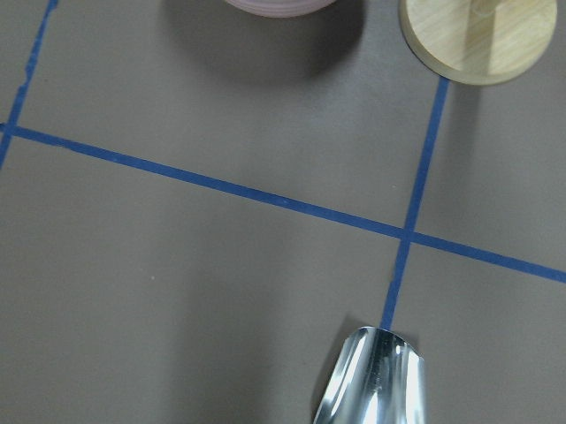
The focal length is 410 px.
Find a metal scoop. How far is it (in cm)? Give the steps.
Position in the image: (376, 384)
Opposite edges: (332, 375), (423, 375)
Size in the image = 423 - 332 = 91 px
True size ≈ 8.0 cm
Distance from the camera = focal length × true size / size in the image = 410 × 8.0 / 91 = 36.0 cm
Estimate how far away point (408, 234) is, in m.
0.38
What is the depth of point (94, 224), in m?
0.39
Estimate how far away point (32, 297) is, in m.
0.39
